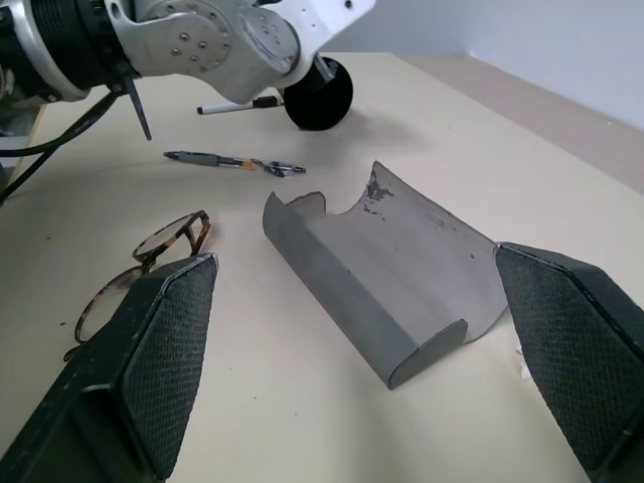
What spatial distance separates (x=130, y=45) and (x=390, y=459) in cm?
27.3

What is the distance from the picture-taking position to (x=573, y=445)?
0.07 meters

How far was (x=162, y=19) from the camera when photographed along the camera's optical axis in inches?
9.12

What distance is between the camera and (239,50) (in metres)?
0.26

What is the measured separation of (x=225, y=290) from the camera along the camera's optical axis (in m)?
0.26

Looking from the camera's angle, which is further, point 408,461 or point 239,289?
point 239,289

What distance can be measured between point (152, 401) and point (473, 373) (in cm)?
20.0

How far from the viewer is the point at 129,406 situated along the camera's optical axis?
58 mm

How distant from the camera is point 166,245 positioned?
251mm

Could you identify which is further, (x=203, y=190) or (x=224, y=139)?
(x=224, y=139)

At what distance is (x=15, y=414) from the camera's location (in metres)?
0.18

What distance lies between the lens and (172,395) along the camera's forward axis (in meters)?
0.07

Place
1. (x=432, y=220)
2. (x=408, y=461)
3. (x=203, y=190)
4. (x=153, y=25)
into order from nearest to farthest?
(x=408, y=461) → (x=153, y=25) → (x=432, y=220) → (x=203, y=190)

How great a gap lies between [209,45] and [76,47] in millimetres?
78

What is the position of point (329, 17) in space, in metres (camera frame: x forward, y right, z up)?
(0.314, 0.008, 0.179)

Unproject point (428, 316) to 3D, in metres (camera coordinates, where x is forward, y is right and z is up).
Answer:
(0.245, 0.067, -0.046)

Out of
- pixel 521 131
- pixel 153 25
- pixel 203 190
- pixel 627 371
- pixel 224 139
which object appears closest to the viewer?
pixel 627 371

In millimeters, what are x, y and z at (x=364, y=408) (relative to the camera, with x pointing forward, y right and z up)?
(200, 23, -84)

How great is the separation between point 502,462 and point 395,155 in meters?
0.31

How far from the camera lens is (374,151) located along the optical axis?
432mm

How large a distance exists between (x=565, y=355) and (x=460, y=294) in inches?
7.39

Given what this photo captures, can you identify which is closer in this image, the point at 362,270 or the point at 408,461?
the point at 408,461

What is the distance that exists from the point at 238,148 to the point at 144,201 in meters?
0.12
